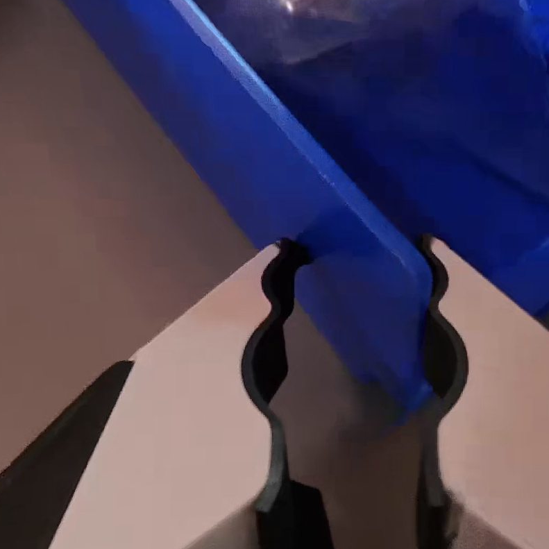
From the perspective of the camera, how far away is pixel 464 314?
9.9 cm

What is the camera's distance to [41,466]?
7.9 cm

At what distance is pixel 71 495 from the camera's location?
0.243 feet

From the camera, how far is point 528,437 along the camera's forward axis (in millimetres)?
73

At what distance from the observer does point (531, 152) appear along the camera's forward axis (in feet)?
0.740

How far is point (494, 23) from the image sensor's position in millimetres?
240
